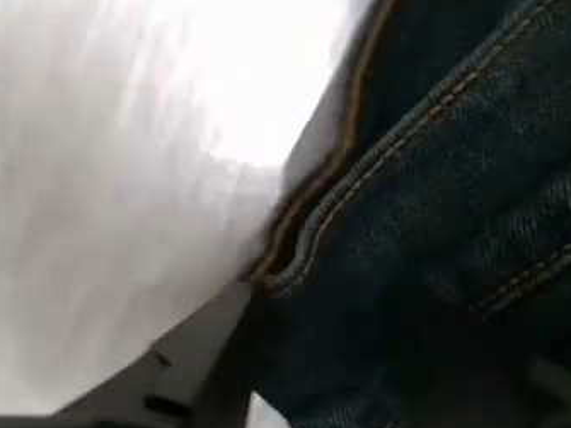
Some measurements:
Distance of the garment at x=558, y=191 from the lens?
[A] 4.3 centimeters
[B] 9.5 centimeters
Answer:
B
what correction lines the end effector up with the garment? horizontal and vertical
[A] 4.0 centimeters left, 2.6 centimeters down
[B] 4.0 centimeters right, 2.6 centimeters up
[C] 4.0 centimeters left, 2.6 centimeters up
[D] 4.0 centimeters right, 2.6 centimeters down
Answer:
B
